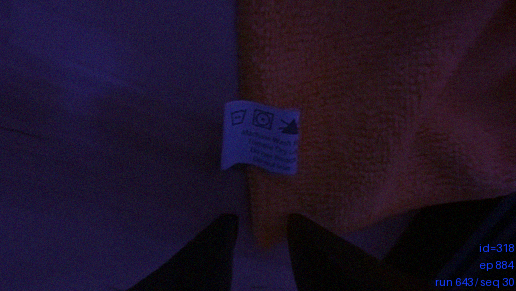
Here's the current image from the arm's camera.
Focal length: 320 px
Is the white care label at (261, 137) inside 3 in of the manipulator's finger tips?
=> yes
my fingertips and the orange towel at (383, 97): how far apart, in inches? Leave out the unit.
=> 2.2
